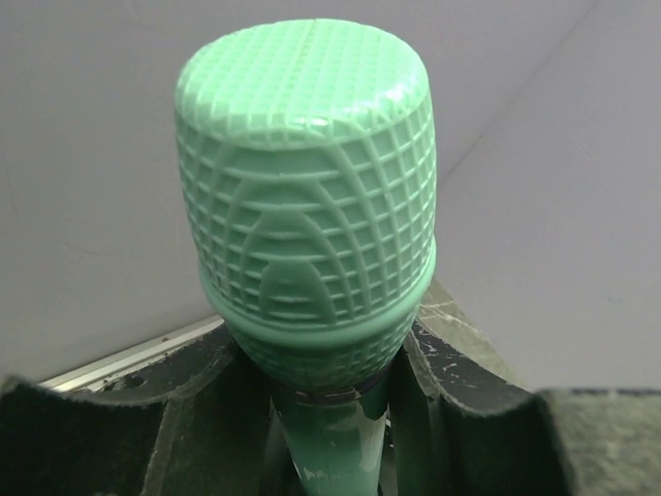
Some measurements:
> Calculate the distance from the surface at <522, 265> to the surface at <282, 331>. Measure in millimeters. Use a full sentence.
From the surface at <522, 265> to the surface at <282, 331> it is 708 mm.
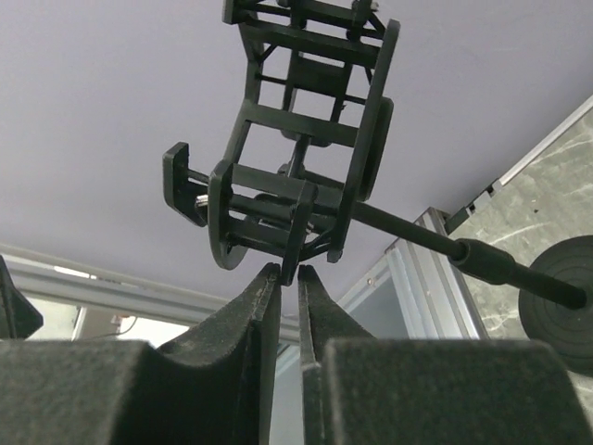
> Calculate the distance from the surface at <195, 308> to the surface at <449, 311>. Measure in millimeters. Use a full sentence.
From the surface at <195, 308> to the surface at <449, 311> it is 358 mm.
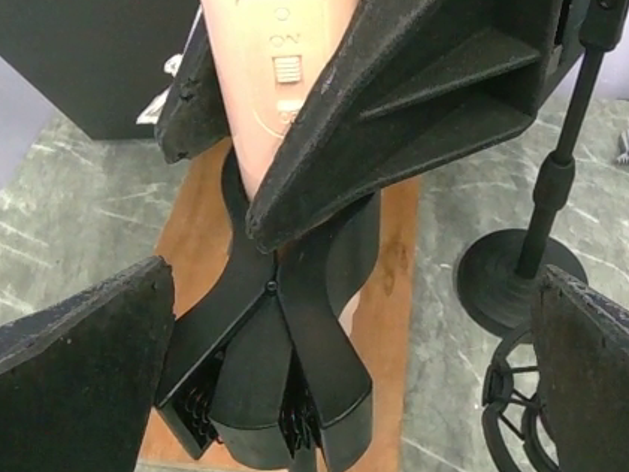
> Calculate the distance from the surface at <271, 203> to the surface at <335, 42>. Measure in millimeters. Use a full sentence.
From the surface at <271, 203> to the surface at <335, 42> it is 37 mm.
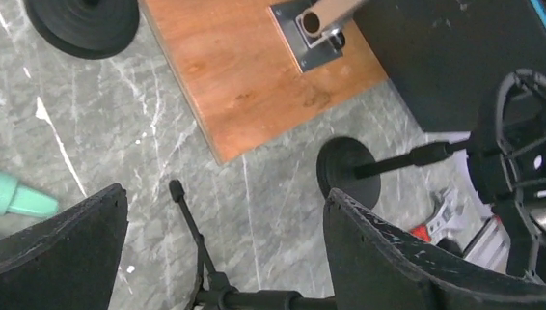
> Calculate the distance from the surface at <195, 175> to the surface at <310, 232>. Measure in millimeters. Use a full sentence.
From the surface at <195, 175> to the surface at <310, 232> it is 166 mm.
